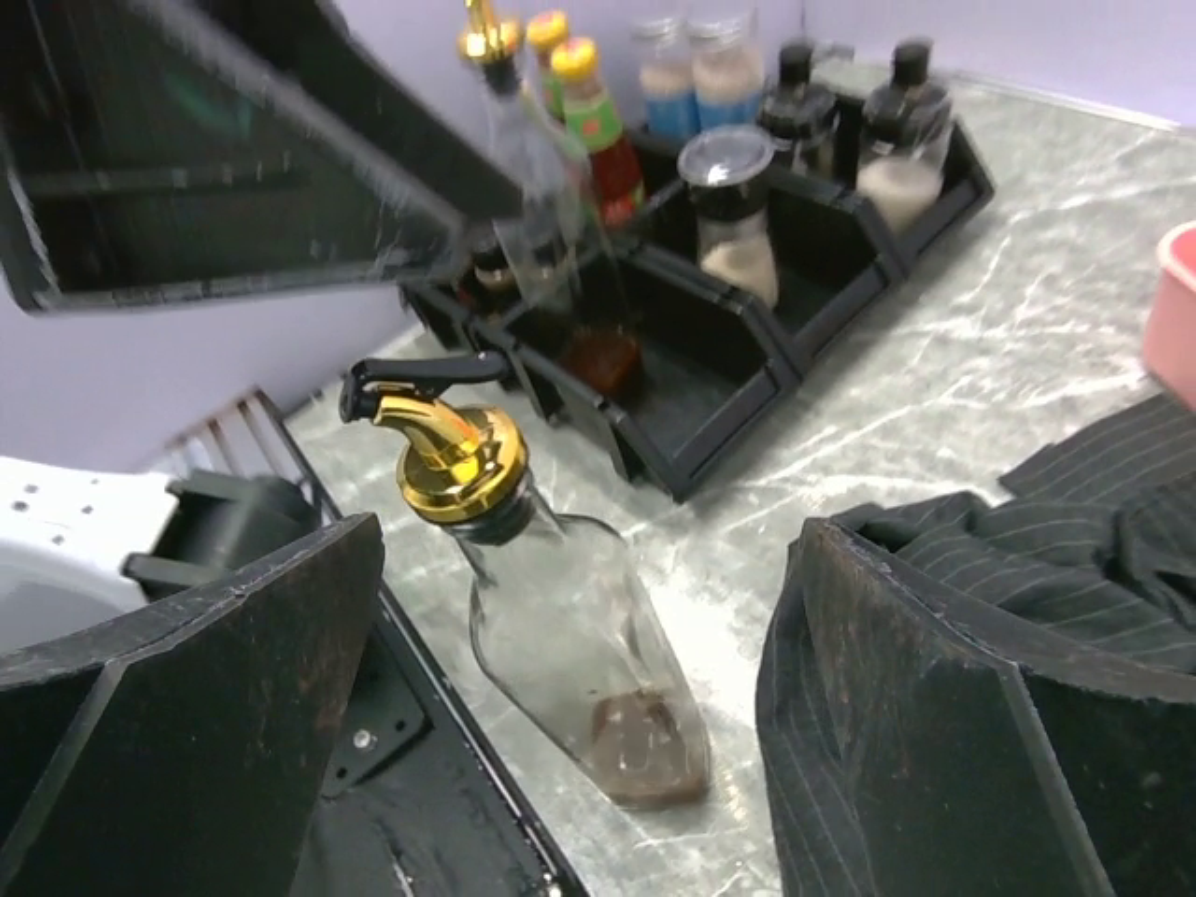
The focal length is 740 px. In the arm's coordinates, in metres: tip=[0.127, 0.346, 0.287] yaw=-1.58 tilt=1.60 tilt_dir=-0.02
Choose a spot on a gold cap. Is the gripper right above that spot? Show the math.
Gold cap: at (492, 38)
Going straight down, the gripper lands at: (765, 854)
Offset right in the picture ≈ -0.058 m
Offset up in the picture ≈ 0.304 m
Picture right, in the arm's axes = (cos(yaw), sin(yaw)) = (cos(-1.58), sin(-1.58)) = (-0.009, -1.000)
Picture up, in the arm's axes = (-sin(yaw), cos(yaw)) = (1.000, -0.009)
Move = offset right * picture right + offset up * picture up = -0.058 * (-0.009, -1.000) + 0.304 * (1.000, -0.009) = (0.305, 0.055) m
Goal = tip + move = (0.127, 0.346) + (0.305, 0.055) = (0.432, 0.401) m
Distance to move = sqrt(0.305^2 + 0.055^2) = 0.310 m
Lined up (within 0.02 m)? 0.310 >= 0.02, so no
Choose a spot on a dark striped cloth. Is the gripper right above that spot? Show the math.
Dark striped cloth: at (1090, 555)
Going straight down, the gripper lands at: (765, 854)
Offset right in the picture ≈ 0.170 m
Offset up in the picture ≈ 0.102 m
Picture right, in the arm's axes = (cos(yaw), sin(yaw)) = (cos(-1.58), sin(-1.58)) = (-0.009, -1.000)
Picture up, in the arm's axes = (-sin(yaw), cos(yaw)) = (1.000, -0.009)
Move = offset right * picture right + offset up * picture up = 0.170 * (-0.009, -1.000) + 0.102 * (1.000, -0.009) = (0.100, -0.171) m
Goal = tip + move = (0.127, 0.346) + (0.100, -0.171) = (0.227, 0.175) m
Distance to move = sqrt(0.100^2 + (-0.171)^2) = 0.198 m
Lined up (within 0.02 m)? 0.198 >= 0.02, so no
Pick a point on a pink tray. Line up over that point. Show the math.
Pink tray: at (1168, 350)
Going straight down, the gripper lands at: (765, 854)
Offset right in the picture ≈ 0.273 m
Offset up in the picture ≈ 0.245 m
Picture right, in the arm's axes = (cos(yaw), sin(yaw)) = (cos(-1.58), sin(-1.58)) = (-0.009, -1.000)
Picture up, in the arm's axes = (-sin(yaw), cos(yaw)) = (1.000, -0.009)
Move = offset right * picture right + offset up * picture up = 0.273 * (-0.009, -1.000) + 0.245 * (1.000, -0.009) = (0.243, -0.275) m
Goal = tip + move = (0.127, 0.346) + (0.243, -0.275) = (0.370, 0.071) m
Distance to move = sqrt(0.243^2 + (-0.275)^2) = 0.367 m
Lined up already (within 0.02 m)? 0.367 >= 0.02, so no
